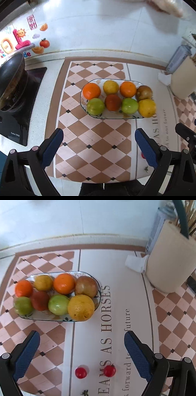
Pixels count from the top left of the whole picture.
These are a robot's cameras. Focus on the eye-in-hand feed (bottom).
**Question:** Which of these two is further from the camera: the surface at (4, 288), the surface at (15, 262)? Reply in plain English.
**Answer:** The surface at (15, 262).

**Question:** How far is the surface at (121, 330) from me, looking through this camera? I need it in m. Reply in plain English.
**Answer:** Maybe 0.305 meters.

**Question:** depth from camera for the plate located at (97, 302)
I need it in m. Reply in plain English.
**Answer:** Looks like 0.310 meters.

